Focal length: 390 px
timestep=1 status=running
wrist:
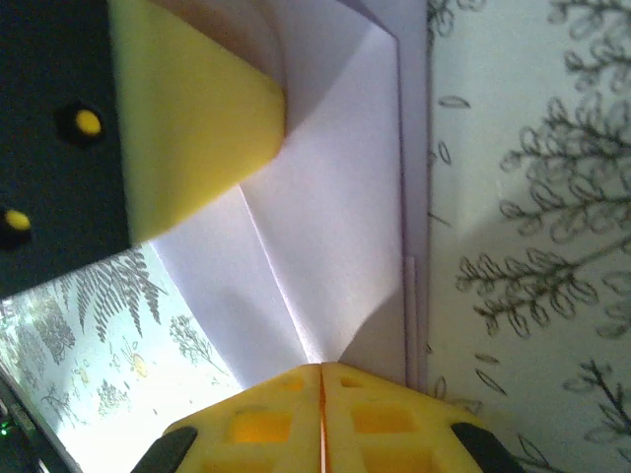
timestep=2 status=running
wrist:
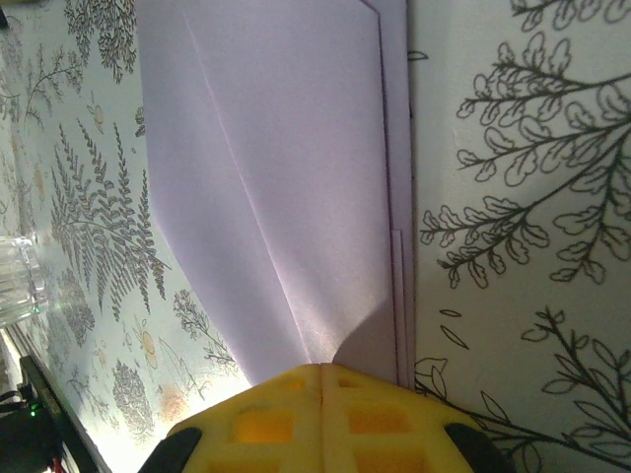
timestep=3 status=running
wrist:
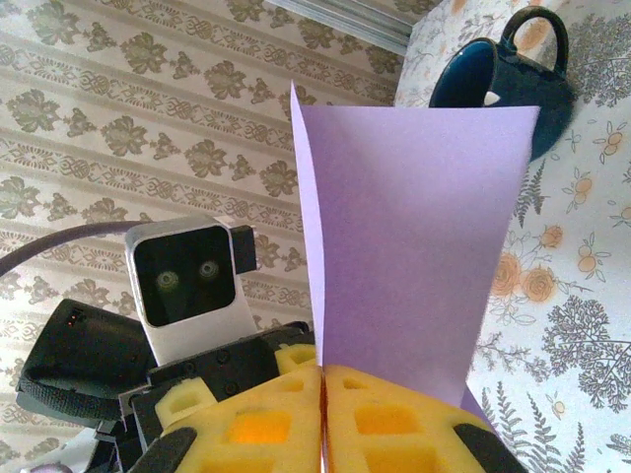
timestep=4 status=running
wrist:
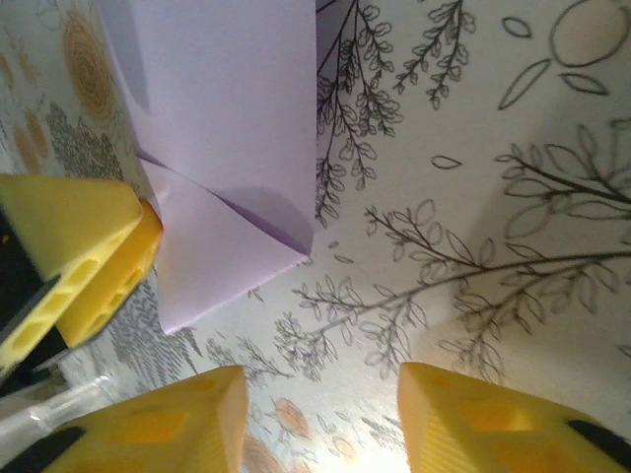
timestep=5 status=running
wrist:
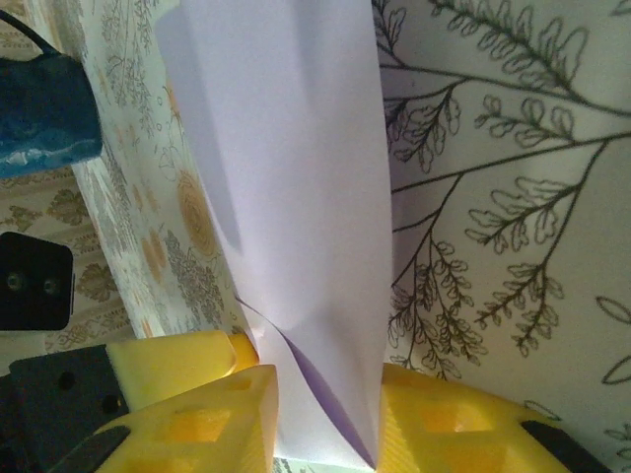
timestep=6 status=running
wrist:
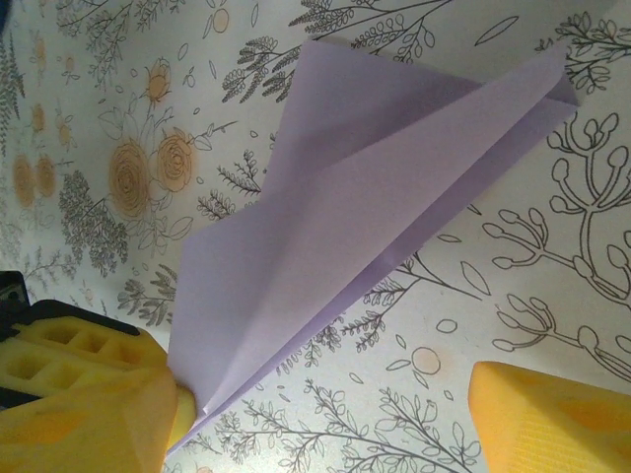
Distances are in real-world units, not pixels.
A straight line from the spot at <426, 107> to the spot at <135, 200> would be 15.8 cm long.
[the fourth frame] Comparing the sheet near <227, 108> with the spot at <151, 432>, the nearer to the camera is the spot at <151, 432>.
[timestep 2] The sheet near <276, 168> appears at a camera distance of 8.9 cm.
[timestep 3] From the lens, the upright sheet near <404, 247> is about 10.6 cm away.
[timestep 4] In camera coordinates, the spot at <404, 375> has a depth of 8.6 cm.
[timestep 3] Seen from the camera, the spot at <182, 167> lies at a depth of 66.5 cm.
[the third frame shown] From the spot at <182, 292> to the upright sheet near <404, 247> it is 11.0 cm.
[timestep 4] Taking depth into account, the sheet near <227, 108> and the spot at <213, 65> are 1.2 cm apart.
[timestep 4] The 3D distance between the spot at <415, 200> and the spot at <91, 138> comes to 16.6 cm.
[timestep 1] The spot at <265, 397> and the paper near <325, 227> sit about 3.6 cm from each other.
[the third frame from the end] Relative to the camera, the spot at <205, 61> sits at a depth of 10.6 cm.
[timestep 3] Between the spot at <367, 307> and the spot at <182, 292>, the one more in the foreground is the spot at <367, 307>.
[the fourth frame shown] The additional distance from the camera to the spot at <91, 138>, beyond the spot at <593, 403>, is 10.9 cm.
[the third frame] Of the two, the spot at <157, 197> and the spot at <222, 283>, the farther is the spot at <157, 197>.
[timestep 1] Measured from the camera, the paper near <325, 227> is 8.2 cm away.
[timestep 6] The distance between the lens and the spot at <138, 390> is 7.7 cm.
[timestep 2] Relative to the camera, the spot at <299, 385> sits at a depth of 8.0 cm.
